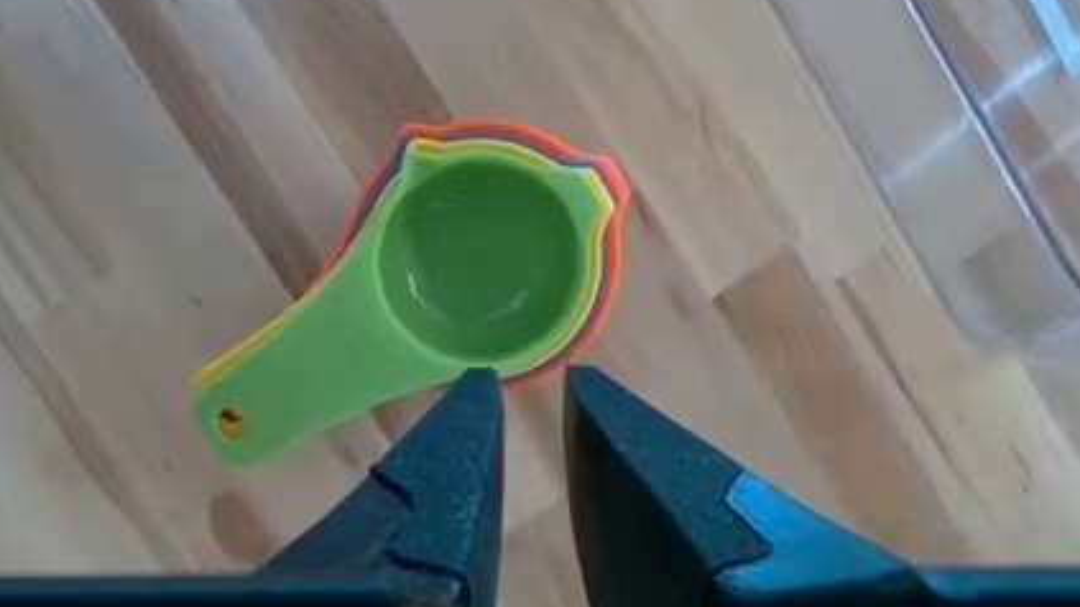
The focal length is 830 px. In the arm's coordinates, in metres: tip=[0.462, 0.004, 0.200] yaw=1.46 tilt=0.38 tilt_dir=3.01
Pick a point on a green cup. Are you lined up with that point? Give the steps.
Green cup: at (486, 271)
Where the gripper would land: (493, 330)
Gap right in the picture ≈ -0.002 m
Gap up in the picture ≈ 0.019 m
Picture right, in the arm's axes = (cos(yaw), sin(yaw)) = (cos(1.46), sin(1.46)) = (0.111, 0.994)
Picture up, in the arm's axes = (-sin(yaw), cos(yaw)) = (-0.994, 0.111)
Move = gap right × picture right + gap up × picture up = -0.002 × (0.111, 0.994) + 0.019 × (-0.994, 0.111) = (-0.019, 0.000) m
New position = tip + move = (0.462, 0.004) + (-0.019, 0.000) = (0.443, 0.004) m
Distance to move = √((-0.019)² + 0.000²) = 0.019 m
Lined up (within 0.02 m)? 0.019 < 0.02, so yes
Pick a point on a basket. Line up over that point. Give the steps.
Basket: at (1060, 80)
Where the gripper would land: (493, 330)
Gap right in the picture ≈ 0.230 m
Gap up in the picture ≈ 0.096 m
Picture right, in the arm's axes = (cos(yaw), sin(yaw)) = (cos(1.46), sin(1.46)) = (0.111, 0.994)
Picture up, in the arm's axes = (-sin(yaw), cos(yaw)) = (-0.994, 0.111)
Move = gap right × picture right + gap up × picture up = 0.230 × (0.111, 0.994) + 0.096 × (-0.994, 0.111) = (-0.070, 0.239) m
New position = tip + move = (0.462, 0.004) + (-0.070, 0.239) = (0.392, 0.243) m
Distance to move = √((-0.070)² + 0.239²) = 0.249 m
Lined up to begin with (within 0.02 m)? 0.249 ≥ 0.02, so no
